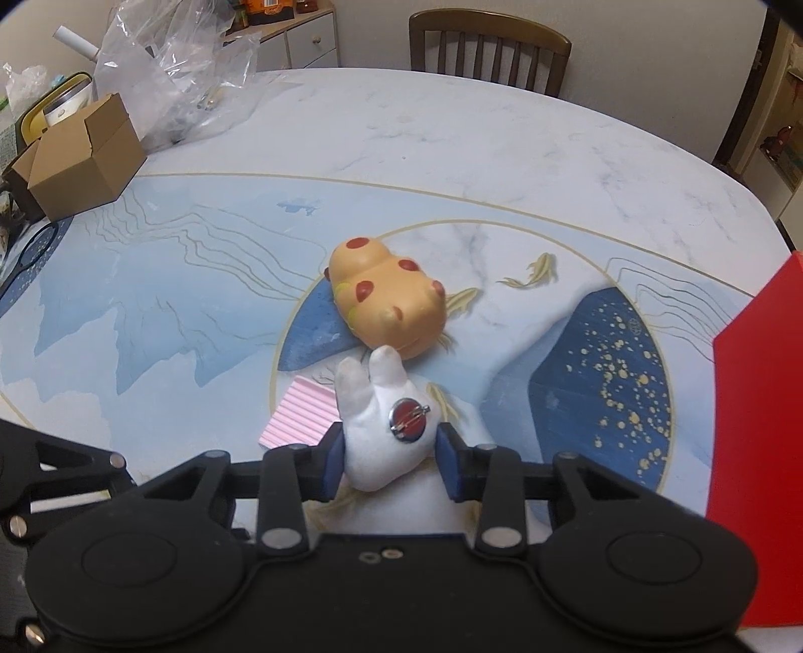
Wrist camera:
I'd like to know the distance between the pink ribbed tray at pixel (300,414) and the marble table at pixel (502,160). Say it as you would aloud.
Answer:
two hundred eighty millimetres
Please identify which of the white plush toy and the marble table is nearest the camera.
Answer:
the white plush toy
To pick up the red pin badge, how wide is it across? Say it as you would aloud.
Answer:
thirteen millimetres
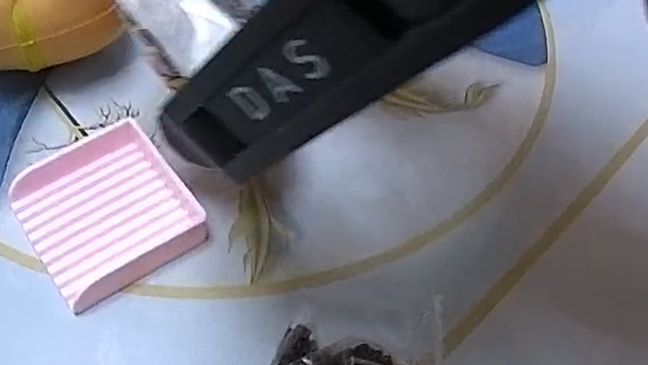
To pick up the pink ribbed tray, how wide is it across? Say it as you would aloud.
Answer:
forty-three millimetres
